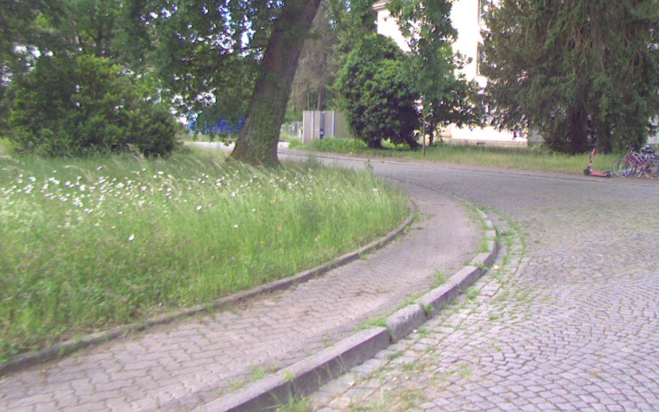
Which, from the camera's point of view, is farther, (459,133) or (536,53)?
(459,133)

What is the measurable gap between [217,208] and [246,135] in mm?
10244

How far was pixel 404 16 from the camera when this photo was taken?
11.8m

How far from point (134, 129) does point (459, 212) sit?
537 inches

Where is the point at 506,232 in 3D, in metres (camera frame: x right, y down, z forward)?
(2.81, 0.40, 10.46)

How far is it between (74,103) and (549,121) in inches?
807

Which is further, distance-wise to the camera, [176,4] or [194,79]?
[194,79]

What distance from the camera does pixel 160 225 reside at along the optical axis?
6559 mm

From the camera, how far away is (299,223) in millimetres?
7921

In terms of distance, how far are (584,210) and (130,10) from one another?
35.6 feet

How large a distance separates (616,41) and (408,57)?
64.4 feet

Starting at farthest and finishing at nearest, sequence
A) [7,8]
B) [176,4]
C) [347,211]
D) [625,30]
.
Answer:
[625,30] → [7,8] → [176,4] → [347,211]

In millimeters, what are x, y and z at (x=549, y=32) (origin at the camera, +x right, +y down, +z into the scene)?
(10697, -8088, 30998)

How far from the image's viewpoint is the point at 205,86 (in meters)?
20.5

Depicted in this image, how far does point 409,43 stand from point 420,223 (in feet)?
12.2

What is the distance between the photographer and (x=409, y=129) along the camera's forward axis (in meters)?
37.4

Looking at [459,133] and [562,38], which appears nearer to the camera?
[562,38]

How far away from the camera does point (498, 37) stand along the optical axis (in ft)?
101

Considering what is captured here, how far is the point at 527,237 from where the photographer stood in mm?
10093

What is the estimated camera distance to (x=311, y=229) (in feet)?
26.1

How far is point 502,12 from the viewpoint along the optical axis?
33.0m

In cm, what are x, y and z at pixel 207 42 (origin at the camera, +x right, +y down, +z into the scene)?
(-370, -476, 1950)

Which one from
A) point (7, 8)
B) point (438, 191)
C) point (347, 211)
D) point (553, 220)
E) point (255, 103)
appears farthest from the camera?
point (7, 8)
